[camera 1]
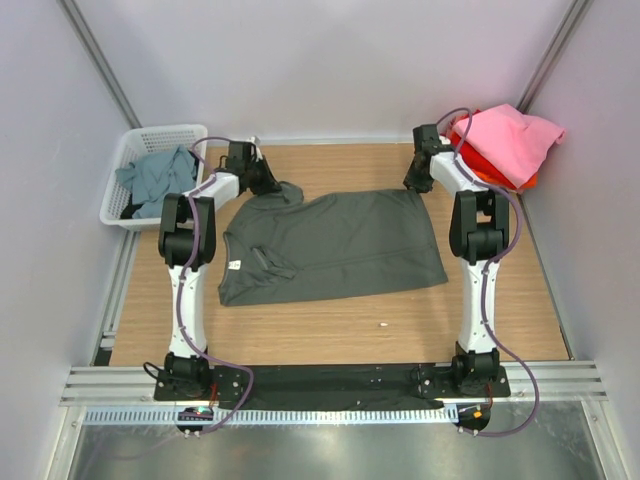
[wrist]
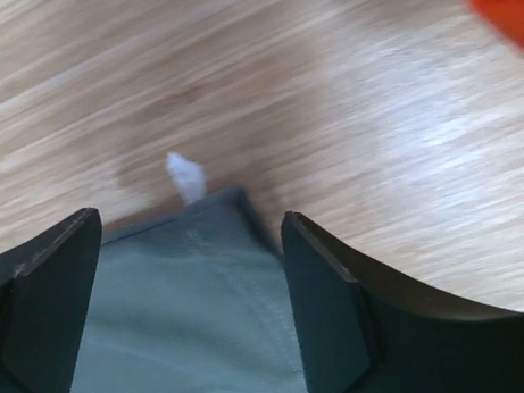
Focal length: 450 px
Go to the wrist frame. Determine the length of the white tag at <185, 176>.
1.9cm

